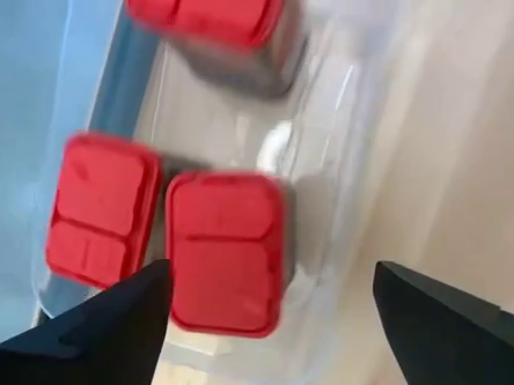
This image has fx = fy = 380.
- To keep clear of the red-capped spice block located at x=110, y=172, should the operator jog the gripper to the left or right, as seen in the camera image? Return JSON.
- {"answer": "right"}
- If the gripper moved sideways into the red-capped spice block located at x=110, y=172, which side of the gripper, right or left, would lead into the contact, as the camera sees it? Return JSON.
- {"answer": "left"}
